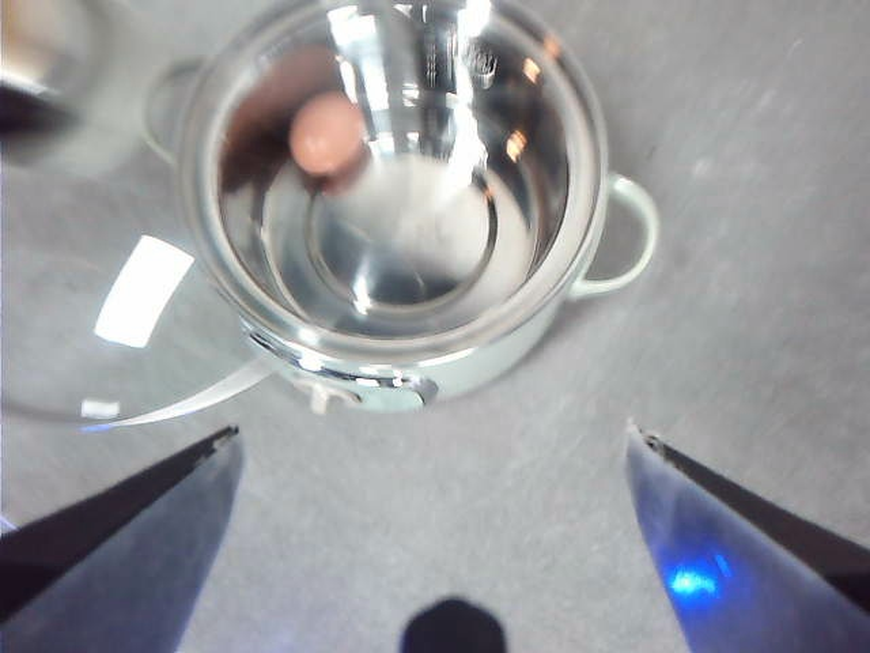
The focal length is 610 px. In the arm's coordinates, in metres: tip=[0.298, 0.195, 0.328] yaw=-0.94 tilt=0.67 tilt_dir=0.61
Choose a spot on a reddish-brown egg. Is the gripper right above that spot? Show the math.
Reddish-brown egg: pixel (328, 132)
Where the gripper would land: (433, 493)
Gap right in the image ≈ -0.072 m
Gap up in the image ≈ 0.221 m
Image right, in the arm's axes = (cos(yaw), sin(yaw)) = (cos(-0.94), sin(-0.94)) = (0.590, -0.808)
Image up, in the arm's axes = (-sin(yaw), cos(yaw)) = (0.808, 0.590)
Move = gap right × image right + gap up × image up = -0.072 × (0.590, -0.808) + 0.221 × (0.808, 0.590) = (0.136, 0.189) m
New position = tip + move = (0.298, 0.195) + (0.136, 0.189) = (0.434, 0.384) m
Length of the move = √(0.136² + 0.189²) = 0.233 m
Lined up (within 0.02 m)? 0.233 ≥ 0.02, so no
